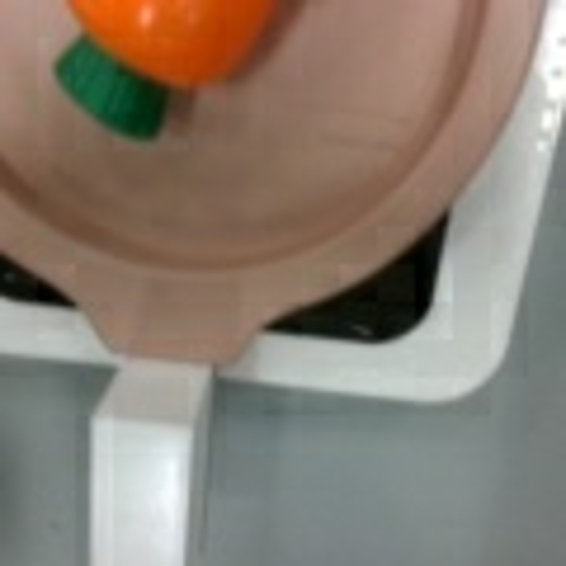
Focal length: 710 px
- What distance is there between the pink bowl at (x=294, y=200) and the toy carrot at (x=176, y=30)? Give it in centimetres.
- ~4.8 centimetres
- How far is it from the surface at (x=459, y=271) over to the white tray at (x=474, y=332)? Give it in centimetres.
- ~1.6 centimetres
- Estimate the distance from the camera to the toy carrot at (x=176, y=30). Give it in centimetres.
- ~11.3 centimetres
